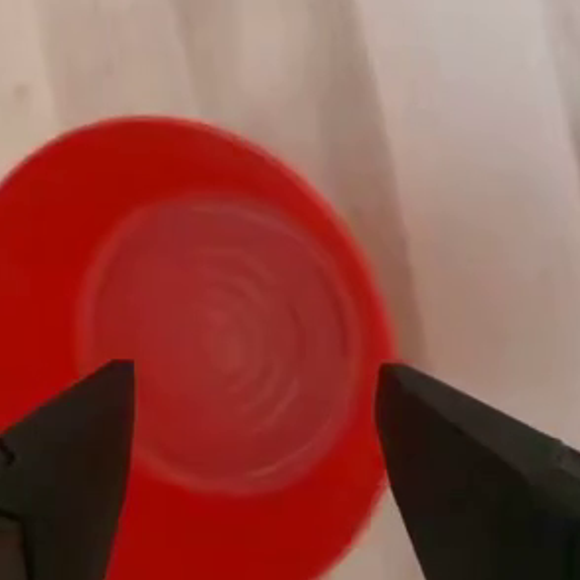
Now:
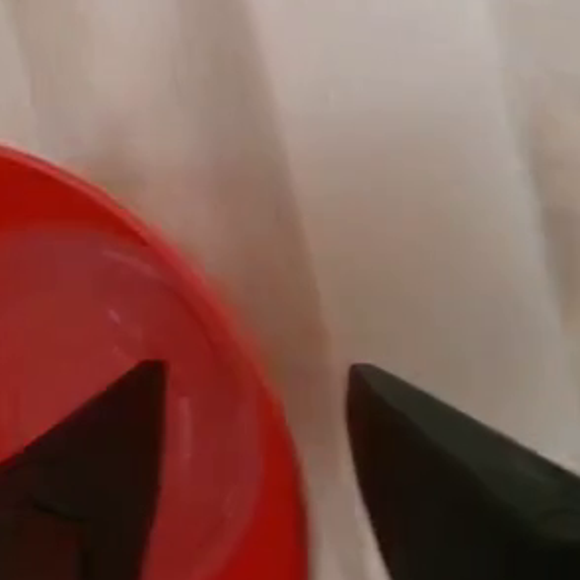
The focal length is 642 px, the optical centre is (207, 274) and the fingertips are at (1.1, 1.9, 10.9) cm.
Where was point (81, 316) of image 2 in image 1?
[226, 260]
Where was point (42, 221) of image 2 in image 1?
[202, 187]
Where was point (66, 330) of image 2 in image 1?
[213, 270]
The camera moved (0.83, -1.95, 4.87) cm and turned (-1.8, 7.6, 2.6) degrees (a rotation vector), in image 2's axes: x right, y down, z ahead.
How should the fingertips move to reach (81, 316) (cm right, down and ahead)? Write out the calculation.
In image 1: (226, 260)
Lens distortion: small
Corrected for the turn = (226, 260) rotated by (1.8, -7.6, -2.6) degrees = (139, 241)
Parallax in y = 241 - 316 = -75 px
Pixels from centre = 241 - 274 = -33 px
Depth = (focal length * move down - pixels from centre * move ahead) / parallax = (642 * (-1.95) - (-33) * 4.87) / (-75) = (-1251.9 - (-160.71)) / (-75) = -1091.19 / (-75) = 14.5 cm
Right of the camera = (x - centre x) * depth / focal length = (81 - 207) * 14.5 / 642 = -2.8 cm
Down from the camera = (y - centre y) * depth / focal length = (316 - 274) * 14.5 / 642 = 0.9 cm
From the fingertips = (right, down, depth) - fingertips = (-2.8, 0.9, 14.5) - (1.1, 1.9, 10.9) = (-3.9, -1.0, 3.6) cm
Between the fingers? no
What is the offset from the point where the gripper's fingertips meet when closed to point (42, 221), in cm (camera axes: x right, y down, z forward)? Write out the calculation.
In image 1: (202, 187)
Lens distortion: small
Corrected for the turn = (202, 187) rotated by (1.8, -7.6, -2.6) degrees = (112, 168)
Parallax in x = 112 - 42 = 70 px
Pixels from centre = 112 - 207 = -95 px
Depth = (focal length * move right - pixels from centre * move ahead) / parallax = (642 * 0.83 - (-95) * 4.87) / 70 = (532.86 - (-462.65)) / 70 = 995.51 / 70 = 14.2 cm
Right of the camera = (x - centre x) * depth / focal length = (42 - 207) * 14.2 / 642 = -3.6 cm
Down from the camera = (y - centre y) * depth / focal length = (221 - 274) * 14.2 / 642 = -1.2 cm
From the fingertips = (right, down, depth) - fingertips = (-3.6, -1.2, 14.2) - (1.1, 1.9, 10.9) = (-4.7, -3.1, 3.3) cm
Between the fingers? no
